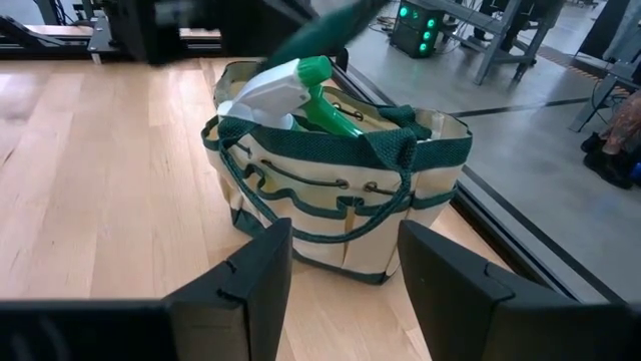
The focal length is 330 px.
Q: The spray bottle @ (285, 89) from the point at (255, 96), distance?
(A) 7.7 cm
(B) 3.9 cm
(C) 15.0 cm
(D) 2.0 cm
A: D
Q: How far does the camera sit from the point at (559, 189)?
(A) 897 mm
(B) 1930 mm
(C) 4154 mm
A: B
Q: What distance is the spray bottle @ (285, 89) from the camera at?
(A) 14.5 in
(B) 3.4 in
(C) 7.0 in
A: C
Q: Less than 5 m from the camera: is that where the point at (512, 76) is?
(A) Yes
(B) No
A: A
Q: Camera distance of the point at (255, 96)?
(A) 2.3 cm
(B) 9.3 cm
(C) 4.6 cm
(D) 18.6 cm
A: D
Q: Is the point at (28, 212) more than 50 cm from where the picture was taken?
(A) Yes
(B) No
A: B
